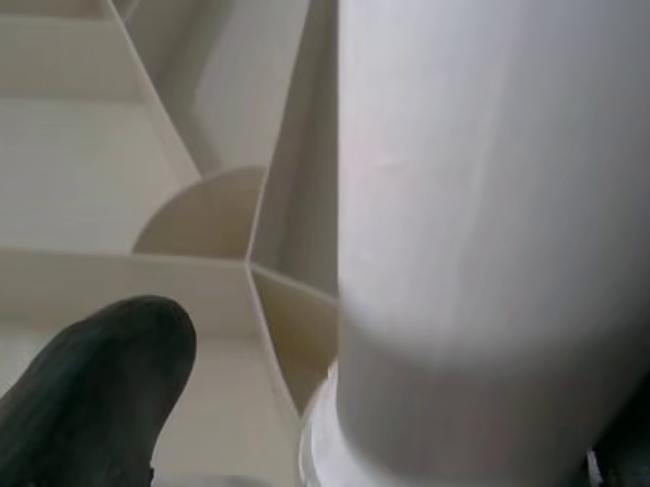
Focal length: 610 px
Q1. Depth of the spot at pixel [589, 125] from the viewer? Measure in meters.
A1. 0.047 meters

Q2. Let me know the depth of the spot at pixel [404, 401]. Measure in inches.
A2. 2.5 inches

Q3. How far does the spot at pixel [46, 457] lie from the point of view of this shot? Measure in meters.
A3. 0.059 meters

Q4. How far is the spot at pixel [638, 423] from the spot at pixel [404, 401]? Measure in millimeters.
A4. 26 millimeters

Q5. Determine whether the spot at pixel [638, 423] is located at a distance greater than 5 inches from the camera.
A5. no

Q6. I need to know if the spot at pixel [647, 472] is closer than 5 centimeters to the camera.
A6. no

